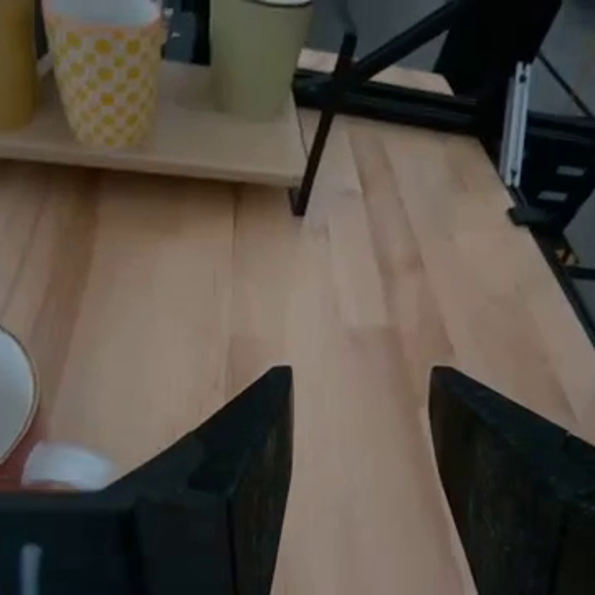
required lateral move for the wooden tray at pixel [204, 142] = left
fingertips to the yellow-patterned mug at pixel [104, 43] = left: 16.9 centimeters, up: 10.1 centimeters, forward: 32.8 centimeters
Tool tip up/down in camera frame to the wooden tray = up
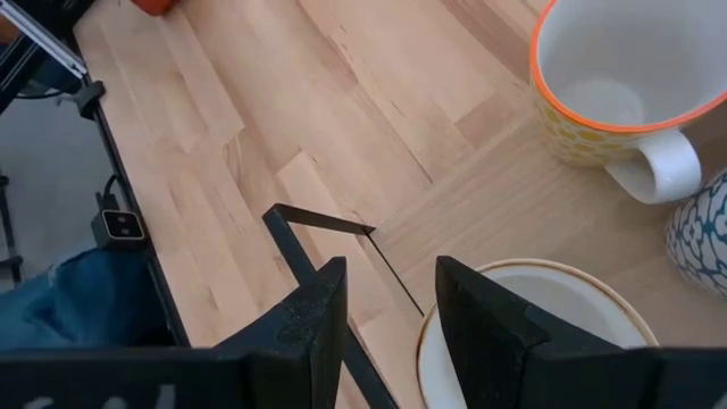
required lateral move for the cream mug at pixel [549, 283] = right
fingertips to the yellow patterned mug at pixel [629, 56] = right: 15.2 centimeters, up: 6.4 centimeters, forward: 14.5 centimeters
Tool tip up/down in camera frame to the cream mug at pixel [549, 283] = down
